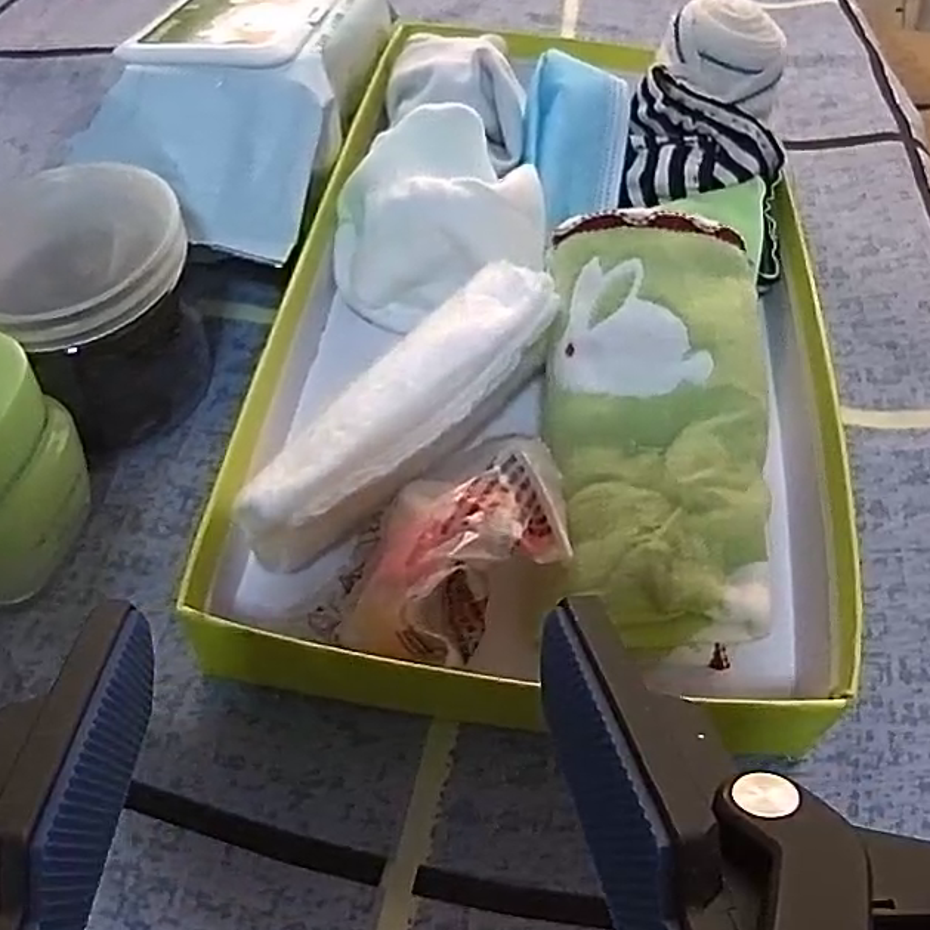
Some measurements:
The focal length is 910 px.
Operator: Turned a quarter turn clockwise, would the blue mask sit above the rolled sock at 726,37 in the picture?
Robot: Yes
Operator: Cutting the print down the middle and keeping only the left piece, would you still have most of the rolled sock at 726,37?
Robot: No
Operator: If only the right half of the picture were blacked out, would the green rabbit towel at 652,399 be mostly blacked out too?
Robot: Yes
